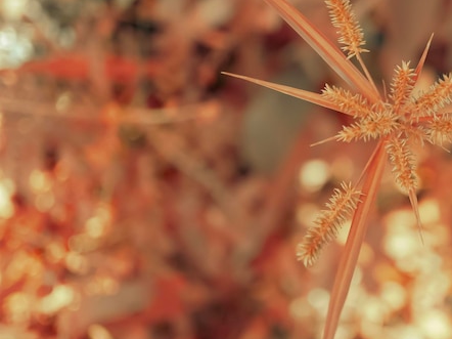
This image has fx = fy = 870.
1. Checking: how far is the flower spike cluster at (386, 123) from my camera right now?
7.1 inches or so.
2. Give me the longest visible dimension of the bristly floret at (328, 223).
Maybe 0.7 inches.
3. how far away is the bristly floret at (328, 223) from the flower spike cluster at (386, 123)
They're about 0.9 inches apart.
